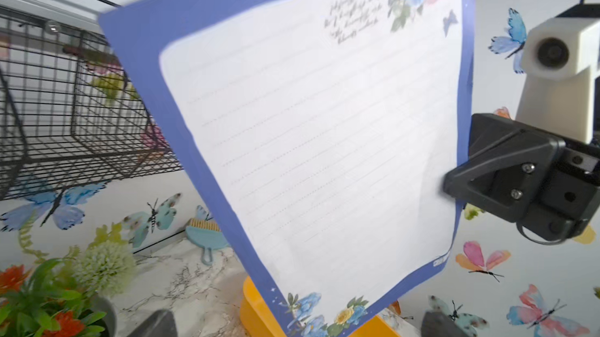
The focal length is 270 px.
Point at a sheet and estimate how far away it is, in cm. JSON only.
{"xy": [296, 65], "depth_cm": 11.5}
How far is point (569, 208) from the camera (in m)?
0.18
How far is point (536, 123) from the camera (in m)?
0.20
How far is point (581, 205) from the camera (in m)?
0.18
